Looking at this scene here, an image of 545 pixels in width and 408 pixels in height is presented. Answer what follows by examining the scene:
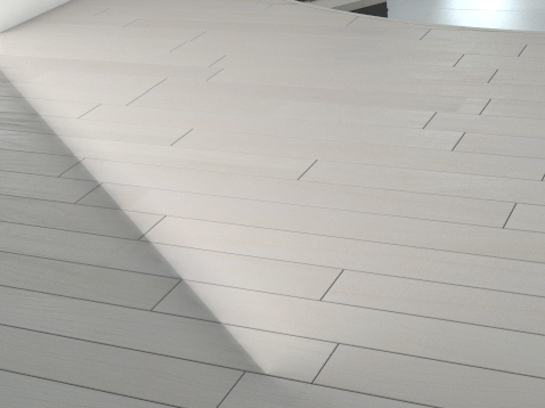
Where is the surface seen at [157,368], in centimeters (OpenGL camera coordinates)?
(-22, -31, -198)

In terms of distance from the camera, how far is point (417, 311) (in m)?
2.04

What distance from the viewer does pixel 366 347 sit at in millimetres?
1956

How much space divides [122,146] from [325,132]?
0.60 m

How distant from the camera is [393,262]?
2224mm

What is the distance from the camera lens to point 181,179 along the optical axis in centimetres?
275

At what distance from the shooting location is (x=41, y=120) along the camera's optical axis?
329cm

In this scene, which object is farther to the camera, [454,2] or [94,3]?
[454,2]

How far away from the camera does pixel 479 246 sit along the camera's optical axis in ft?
7.36

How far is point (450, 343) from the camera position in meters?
1.93

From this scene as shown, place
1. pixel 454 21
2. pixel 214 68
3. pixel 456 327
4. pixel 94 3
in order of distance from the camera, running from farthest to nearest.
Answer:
1. pixel 454 21
2. pixel 94 3
3. pixel 214 68
4. pixel 456 327

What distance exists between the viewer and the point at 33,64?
3.85m

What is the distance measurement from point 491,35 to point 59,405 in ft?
7.36

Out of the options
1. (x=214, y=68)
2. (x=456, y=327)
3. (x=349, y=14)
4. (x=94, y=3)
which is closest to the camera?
(x=456, y=327)

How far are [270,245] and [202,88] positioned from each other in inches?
45.9

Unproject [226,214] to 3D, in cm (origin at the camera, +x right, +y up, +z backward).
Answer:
(-11, -3, -253)

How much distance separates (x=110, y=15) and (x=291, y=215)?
7.22 feet

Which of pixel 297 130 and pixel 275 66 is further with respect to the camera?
pixel 275 66

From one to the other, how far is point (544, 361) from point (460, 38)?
6.41 feet

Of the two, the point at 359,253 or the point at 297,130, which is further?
the point at 297,130

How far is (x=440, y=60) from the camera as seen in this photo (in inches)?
133

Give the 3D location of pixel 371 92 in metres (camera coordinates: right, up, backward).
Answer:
(0.31, 0.35, -3.18)

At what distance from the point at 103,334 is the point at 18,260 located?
44cm
